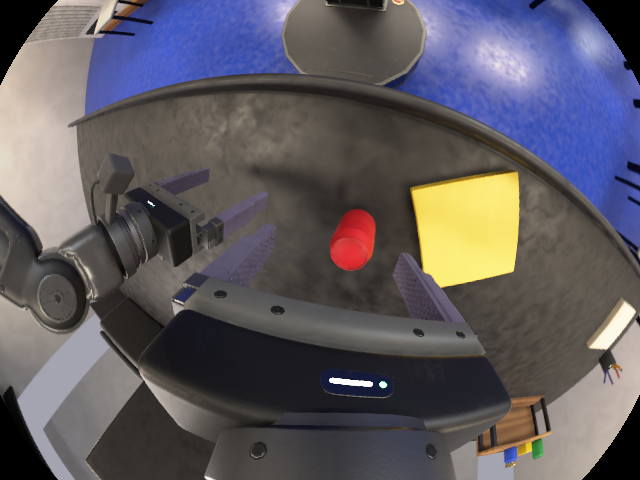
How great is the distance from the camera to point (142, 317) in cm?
87.0

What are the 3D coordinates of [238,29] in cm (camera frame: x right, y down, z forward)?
(-49.5, -127.9, 78.1)

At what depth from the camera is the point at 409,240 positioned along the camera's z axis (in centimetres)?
33.1

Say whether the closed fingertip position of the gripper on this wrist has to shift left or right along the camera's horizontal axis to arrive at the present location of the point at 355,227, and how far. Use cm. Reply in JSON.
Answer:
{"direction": "right", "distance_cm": 2.9}

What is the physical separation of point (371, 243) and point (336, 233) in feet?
0.149

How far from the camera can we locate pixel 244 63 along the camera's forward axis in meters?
0.895

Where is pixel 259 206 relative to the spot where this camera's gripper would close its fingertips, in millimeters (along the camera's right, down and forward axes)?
(-95, -55, 90)

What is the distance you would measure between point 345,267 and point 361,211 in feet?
0.305

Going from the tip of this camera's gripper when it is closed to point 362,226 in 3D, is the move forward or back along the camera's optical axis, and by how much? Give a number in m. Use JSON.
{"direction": "forward", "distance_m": 0.084}

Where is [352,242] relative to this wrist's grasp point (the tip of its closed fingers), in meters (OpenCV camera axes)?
(0.024, -0.007, 0.066)

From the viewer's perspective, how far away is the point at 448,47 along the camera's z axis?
1.973 ft

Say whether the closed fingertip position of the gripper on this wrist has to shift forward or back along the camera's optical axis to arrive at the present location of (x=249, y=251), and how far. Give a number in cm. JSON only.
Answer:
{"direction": "back", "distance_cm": 5.9}

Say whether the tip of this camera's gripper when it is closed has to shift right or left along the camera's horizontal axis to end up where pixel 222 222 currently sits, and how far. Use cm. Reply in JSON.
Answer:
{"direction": "left", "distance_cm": 11.4}

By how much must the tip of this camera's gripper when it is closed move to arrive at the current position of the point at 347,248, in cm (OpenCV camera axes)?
(1.8, 0.0, 7.2)

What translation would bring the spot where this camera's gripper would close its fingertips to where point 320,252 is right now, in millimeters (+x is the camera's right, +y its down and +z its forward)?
(-14, 13, 204)

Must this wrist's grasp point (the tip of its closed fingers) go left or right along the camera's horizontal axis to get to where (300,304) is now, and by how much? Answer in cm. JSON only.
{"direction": "left", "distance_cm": 2.2}

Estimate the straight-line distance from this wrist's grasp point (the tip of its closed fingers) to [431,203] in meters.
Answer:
0.180

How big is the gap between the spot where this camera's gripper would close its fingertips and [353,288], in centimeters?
24.2

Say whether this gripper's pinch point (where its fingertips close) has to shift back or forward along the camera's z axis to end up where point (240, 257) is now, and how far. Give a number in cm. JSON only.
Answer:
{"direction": "back", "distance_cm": 6.9}
